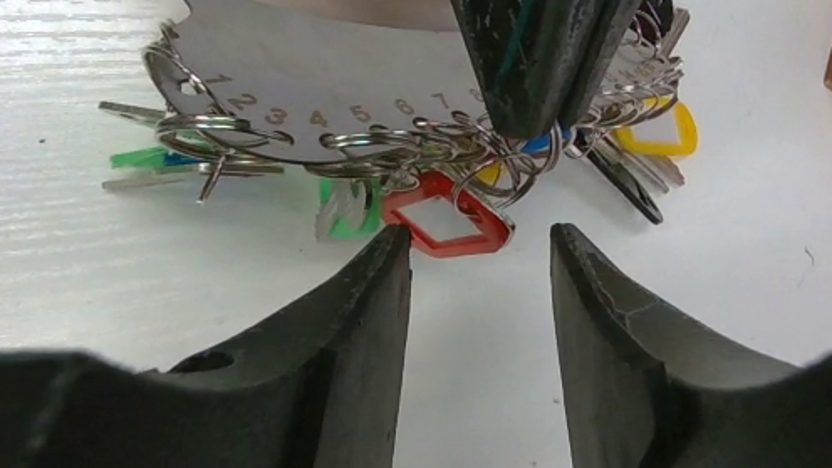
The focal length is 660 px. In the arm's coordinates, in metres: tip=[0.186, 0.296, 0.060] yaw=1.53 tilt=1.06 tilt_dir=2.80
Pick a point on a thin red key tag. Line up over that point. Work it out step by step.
Thin red key tag: at (435, 185)
Where the gripper would land: (402, 233)
Offset right in the picture ≈ -0.012 m (as if seen from straight overhead; perspective puts the point's pixel right of the landing spot)
Offset up in the picture ≈ 0.011 m
Picture right, in the arm's axes = (cos(yaw), sin(yaw)) = (cos(1.53), sin(1.53)) = (0.041, 0.999)
Picture up, in the arm's axes = (-sin(yaw), cos(yaw)) = (-0.999, 0.041)
Move = offset right · picture right + offset up · picture up = -0.012 · (0.041, 0.999) + 0.011 · (-0.999, 0.041) = (-0.011, -0.012) m
New position = tip + move = (0.186, 0.296) + (-0.011, -0.012) = (0.175, 0.284) m
Distance to move = √((-0.011)² + (-0.012)²) = 0.016 m
Already lined up (within 0.02 m)? 0.016 < 0.02, so yes
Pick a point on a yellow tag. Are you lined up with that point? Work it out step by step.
Yellow tag: at (681, 143)
Where the gripper would land: (402, 233)
Offset right in the picture ≈ 0.106 m
Offset up in the picture ≈ 0.031 m
Picture right, in the arm's axes = (cos(yaw), sin(yaw)) = (cos(1.53), sin(1.53)) = (0.041, 0.999)
Picture up, in the arm's axes = (-sin(yaw), cos(yaw)) = (-0.999, 0.041)
Move = offset right · picture right + offset up · picture up = 0.106 · (0.041, 0.999) + 0.031 · (-0.999, 0.041) = (-0.027, 0.107) m
New position = tip + move = (0.186, 0.296) + (-0.027, 0.107) = (0.159, 0.403) m
Distance to move = √((-0.027)² + 0.107²) = 0.110 m
Lined up (within 0.02 m)? 0.110 ≥ 0.02, so no
